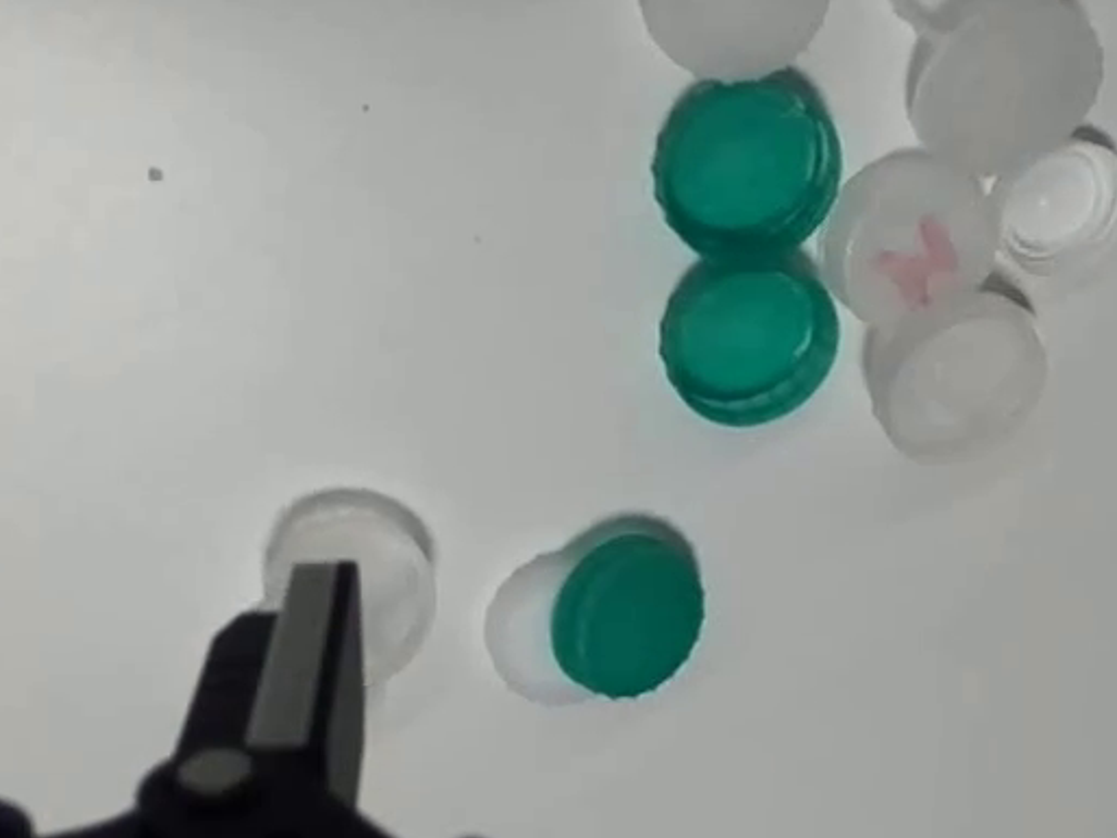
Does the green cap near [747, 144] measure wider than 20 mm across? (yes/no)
yes
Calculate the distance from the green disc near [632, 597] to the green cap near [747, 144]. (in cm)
11.1 cm
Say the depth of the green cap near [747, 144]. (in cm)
32.4 cm
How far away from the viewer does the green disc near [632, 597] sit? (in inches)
14.2 in
